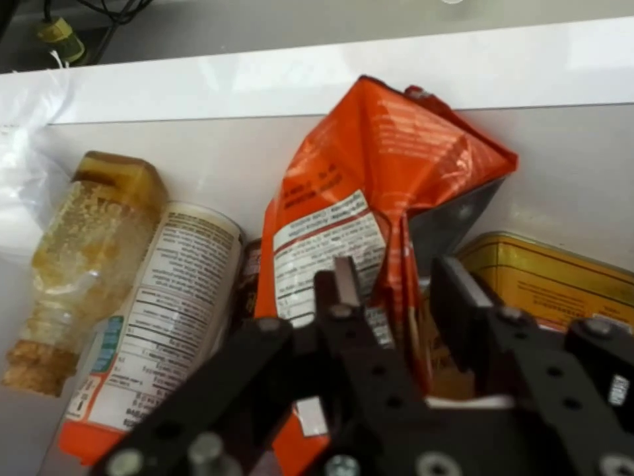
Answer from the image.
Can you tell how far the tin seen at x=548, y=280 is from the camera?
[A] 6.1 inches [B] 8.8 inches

B

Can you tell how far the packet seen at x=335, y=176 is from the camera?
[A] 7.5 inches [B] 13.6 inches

A

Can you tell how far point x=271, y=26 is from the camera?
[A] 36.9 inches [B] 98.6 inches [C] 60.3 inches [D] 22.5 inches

D

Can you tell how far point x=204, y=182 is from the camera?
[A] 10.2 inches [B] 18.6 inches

A

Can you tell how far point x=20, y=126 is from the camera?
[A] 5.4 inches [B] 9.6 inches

B

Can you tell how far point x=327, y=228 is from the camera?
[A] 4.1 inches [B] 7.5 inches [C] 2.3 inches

B

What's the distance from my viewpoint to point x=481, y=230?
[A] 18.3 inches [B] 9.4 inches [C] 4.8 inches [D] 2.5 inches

B

